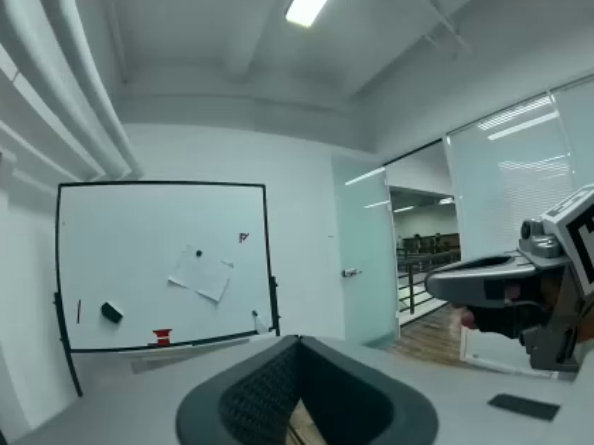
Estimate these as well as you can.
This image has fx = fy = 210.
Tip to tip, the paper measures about 29.7cm.
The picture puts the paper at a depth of 108.2cm.
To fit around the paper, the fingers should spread 20.0cm.
